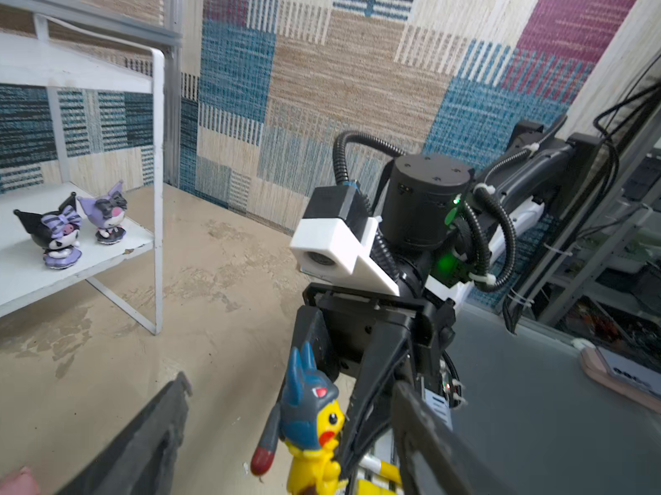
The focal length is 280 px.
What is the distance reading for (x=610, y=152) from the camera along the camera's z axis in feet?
1.836

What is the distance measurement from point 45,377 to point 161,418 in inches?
15.65

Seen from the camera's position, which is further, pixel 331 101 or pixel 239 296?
pixel 331 101

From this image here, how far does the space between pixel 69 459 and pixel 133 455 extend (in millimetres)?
340

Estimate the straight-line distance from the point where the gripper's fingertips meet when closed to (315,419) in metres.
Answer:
0.061

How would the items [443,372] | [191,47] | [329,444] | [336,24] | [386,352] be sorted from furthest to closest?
[191,47] > [336,24] > [443,372] > [386,352] > [329,444]

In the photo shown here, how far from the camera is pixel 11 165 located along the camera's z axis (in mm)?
450

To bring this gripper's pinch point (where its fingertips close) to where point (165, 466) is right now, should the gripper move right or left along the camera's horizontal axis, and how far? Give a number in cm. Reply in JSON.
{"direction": "left", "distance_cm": 3.3}

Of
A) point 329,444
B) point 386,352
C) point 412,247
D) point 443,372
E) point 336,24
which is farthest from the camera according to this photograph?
point 336,24

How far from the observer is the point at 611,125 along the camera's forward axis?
567 millimetres

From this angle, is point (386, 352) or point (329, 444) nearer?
point (329, 444)

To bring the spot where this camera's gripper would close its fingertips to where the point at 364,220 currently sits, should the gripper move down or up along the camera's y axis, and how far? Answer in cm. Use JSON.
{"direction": "up", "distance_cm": 6.4}

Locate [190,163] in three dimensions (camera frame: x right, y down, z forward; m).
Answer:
(-0.450, -0.254, 0.829)

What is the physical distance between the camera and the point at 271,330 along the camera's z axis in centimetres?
48.3

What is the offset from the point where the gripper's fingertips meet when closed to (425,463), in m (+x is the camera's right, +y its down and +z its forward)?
(0.039, 0.005, -0.015)

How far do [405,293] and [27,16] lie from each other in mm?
739

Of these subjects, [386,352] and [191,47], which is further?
[191,47]

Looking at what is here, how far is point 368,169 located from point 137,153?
0.639 meters

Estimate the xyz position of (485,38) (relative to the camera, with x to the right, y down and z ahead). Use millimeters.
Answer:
(288, -370, 565)

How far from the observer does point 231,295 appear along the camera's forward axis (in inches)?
20.39

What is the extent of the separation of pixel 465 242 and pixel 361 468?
28.8 cm

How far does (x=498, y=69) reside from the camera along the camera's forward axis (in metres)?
0.580

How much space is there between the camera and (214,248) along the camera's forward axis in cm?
61.8

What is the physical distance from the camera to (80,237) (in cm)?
28.4

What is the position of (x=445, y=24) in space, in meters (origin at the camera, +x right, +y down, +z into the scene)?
(0.218, -0.405, 0.567)

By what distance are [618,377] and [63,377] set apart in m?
0.950

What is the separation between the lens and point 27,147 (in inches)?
18.40
